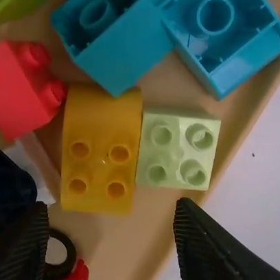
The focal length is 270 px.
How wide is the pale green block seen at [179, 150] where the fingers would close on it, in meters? 0.031 meters
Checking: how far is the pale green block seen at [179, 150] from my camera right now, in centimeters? 11.2 centimeters
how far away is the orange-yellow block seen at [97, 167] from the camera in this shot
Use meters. 0.113 meters
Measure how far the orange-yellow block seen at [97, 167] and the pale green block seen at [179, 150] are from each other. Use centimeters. 3.5 centimeters
